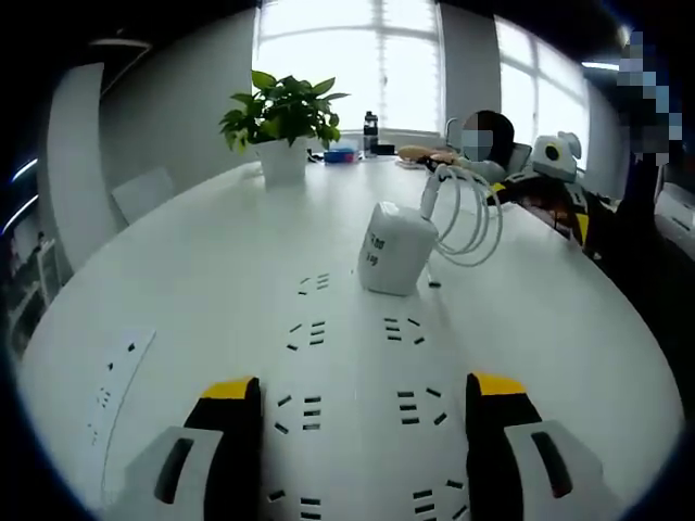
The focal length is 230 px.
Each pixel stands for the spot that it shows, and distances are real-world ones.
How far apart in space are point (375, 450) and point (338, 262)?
18.5 centimetres

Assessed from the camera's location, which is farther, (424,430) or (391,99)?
(391,99)

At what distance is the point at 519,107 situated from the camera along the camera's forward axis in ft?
4.83

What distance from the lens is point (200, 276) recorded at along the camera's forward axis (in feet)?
0.71

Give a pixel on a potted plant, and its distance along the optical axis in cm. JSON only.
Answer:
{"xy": [280, 125], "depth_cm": 45.4}

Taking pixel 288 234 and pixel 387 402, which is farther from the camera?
pixel 288 234

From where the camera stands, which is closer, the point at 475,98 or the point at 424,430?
the point at 424,430

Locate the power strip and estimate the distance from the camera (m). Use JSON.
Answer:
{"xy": [358, 402], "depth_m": 0.083}

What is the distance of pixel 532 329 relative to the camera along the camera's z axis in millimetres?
144

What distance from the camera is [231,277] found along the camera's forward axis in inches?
8.42

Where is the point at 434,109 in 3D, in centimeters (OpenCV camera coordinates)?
(72.8, -155.5, 166.7)

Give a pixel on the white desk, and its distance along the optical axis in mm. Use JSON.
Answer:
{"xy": [206, 250], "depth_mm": 267}

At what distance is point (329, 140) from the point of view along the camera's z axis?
2.170 feet

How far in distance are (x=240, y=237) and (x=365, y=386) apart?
284mm

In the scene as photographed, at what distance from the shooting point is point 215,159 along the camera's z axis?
1737 mm

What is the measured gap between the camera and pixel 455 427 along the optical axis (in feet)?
0.23

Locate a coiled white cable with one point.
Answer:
(469,215)

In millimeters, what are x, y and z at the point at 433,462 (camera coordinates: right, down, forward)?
(27, 68, 58)

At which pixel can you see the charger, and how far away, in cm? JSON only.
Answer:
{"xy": [395, 249], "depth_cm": 13.1}

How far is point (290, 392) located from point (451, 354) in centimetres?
9.8

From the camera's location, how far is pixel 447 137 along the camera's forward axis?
1.66m

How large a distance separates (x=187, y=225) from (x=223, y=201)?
0.15 meters
